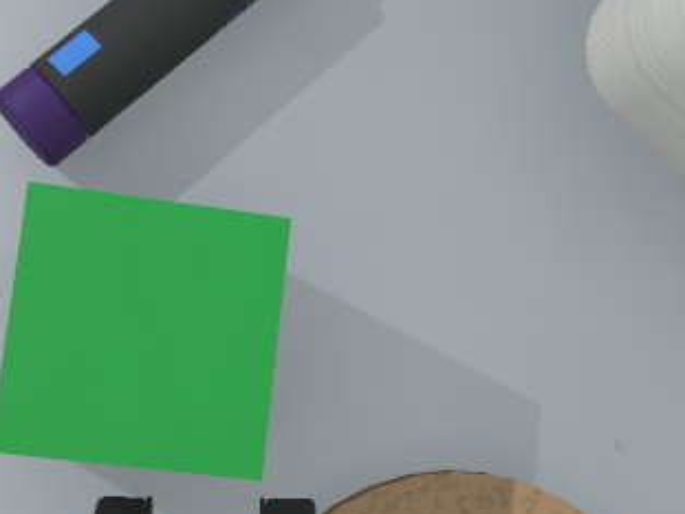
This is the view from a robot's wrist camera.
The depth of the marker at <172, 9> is 164 millimetres.
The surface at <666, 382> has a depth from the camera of 196 millimetres.
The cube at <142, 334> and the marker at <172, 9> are 67 millimetres apart.
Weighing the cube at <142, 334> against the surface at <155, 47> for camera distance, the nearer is the cube at <142, 334>.
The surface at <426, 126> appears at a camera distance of 191 millimetres.
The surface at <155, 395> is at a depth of 130 millimetres.
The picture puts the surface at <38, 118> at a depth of 155 millimetres.
